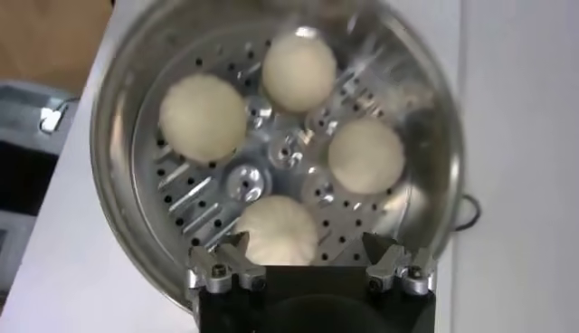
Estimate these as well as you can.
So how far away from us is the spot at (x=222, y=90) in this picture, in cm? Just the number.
25.0

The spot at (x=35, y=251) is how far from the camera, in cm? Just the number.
36.3

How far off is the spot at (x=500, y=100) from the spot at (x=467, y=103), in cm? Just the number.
7.2

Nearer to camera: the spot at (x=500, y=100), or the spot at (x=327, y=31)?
spot at (x=327, y=31)

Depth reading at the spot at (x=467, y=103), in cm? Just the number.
53.3

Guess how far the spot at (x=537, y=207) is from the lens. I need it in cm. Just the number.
52.1

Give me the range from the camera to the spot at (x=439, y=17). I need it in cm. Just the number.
57.2

